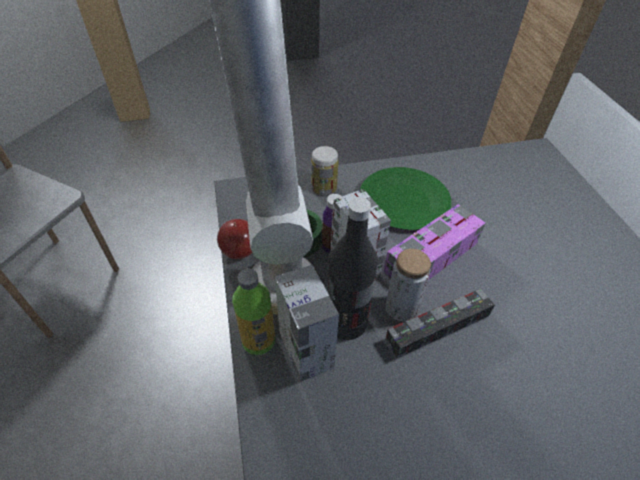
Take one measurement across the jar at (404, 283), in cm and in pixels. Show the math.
True span ≈ 5.6 cm
Edge pixels: (391, 280), (424, 289)
Apparent span = √((424 − 391)² + (289 − 280)²) = 34 px
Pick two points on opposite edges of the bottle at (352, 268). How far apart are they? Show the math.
True span ≈ 7.1 cm
Edge pixels: (329, 267), (376, 270)
Apparent span = √((376 − 329)² + (270 − 267)²) = 47 px
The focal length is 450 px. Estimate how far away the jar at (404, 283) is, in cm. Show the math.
Depth = focal length × true span ÷ apparent span = 450 × 5.6 ÷ 34 = 74.1 cm
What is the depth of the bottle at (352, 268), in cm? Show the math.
Depth = focal length × true span ÷ apparent span = 450 × 7.1 ÷ 47 = 68.0 cm
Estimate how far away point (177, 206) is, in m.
2.365
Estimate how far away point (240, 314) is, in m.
0.705
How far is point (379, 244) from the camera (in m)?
0.821
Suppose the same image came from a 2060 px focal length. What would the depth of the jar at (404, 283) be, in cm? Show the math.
Depth = focal length × true span ÷ apparent span = 2060 × 5.6 ÷ 34 = 339.3 cm
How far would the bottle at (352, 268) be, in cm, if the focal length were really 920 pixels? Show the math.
Depth = focal length × true span ÷ apparent span = 920 × 7.1 ÷ 47 = 139.0 cm
